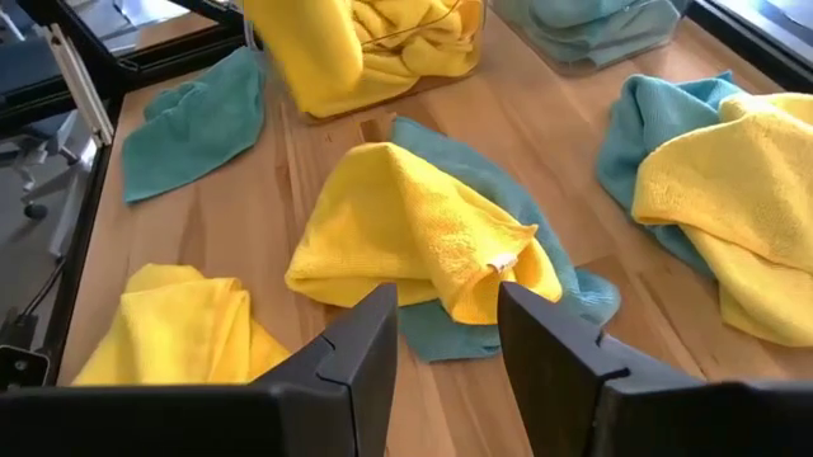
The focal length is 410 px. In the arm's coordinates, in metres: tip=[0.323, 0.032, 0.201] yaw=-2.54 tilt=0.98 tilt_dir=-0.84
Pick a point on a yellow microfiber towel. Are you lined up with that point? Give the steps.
Yellow microfiber towel: at (184, 338)
Spot straight below the gripper: (488, 432)
Gap right in the image: about -0.229 m
Gap up in the image: about 0.066 m
Image right, in the arm's axes = (cos(yaw), sin(yaw)) = (cos(-2.54), sin(-2.54)) = (-0.824, -0.566)
Image up, in the arm's axes = (-sin(yaw), cos(yaw)) = (0.566, -0.824)
Move = gap right * image right + gap up * image up = -0.229 * (-0.824, -0.566) + 0.066 * (0.566, -0.824) = (0.226, 0.075) m
Goal = tip + move = (0.323, 0.032) + (0.226, 0.075) = (0.549, 0.107) m
Distance to move = sqrt(0.226^2 + 0.075^2) = 0.238 m
Lined up (within 0.02 m)? 0.238 >= 0.02, so no
